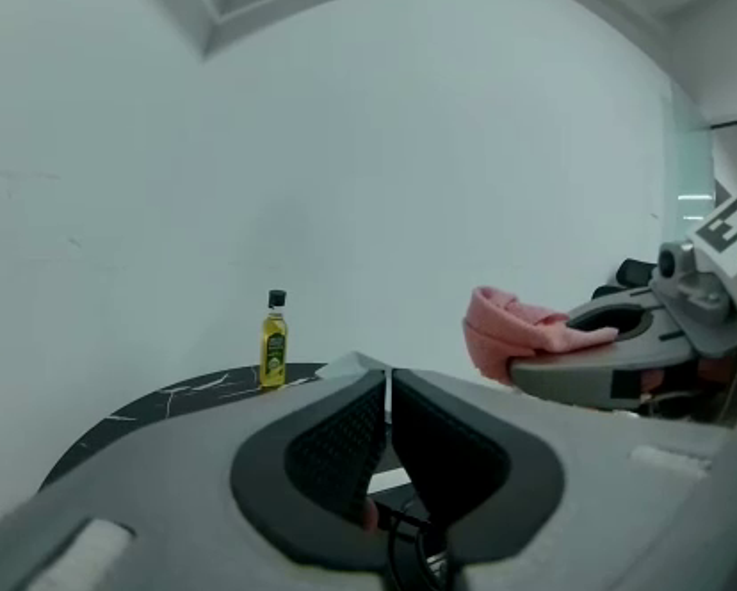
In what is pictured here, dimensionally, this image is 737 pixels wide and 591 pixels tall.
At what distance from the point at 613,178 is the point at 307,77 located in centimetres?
146.1

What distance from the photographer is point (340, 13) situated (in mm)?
655

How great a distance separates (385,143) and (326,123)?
211 millimetres

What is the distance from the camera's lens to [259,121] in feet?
2.445

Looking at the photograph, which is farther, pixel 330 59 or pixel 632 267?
pixel 632 267

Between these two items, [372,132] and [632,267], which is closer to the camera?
[372,132]

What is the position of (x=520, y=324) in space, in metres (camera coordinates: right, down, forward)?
(0.087, 0.020, 0.144)

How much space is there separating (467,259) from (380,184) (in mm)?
417

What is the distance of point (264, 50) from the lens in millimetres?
676

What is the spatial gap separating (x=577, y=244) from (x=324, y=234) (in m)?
1.082

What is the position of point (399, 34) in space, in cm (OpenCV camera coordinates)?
(9.8, -95.1, 69.4)

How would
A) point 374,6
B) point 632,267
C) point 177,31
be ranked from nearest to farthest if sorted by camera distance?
1. point 177,31
2. point 374,6
3. point 632,267

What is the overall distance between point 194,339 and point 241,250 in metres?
0.372

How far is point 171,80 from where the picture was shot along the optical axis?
1.867ft

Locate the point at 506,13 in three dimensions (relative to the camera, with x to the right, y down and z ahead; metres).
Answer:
(0.600, -1.217, 0.678)

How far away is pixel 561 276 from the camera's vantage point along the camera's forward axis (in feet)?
3.308

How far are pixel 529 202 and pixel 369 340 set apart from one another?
82.1 cm

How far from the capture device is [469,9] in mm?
672

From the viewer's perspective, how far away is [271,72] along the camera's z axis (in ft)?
2.301

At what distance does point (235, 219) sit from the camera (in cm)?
81.9

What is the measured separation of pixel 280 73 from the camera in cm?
70.6

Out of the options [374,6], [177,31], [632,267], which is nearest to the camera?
[177,31]

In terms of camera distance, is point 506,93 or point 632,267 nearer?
point 506,93
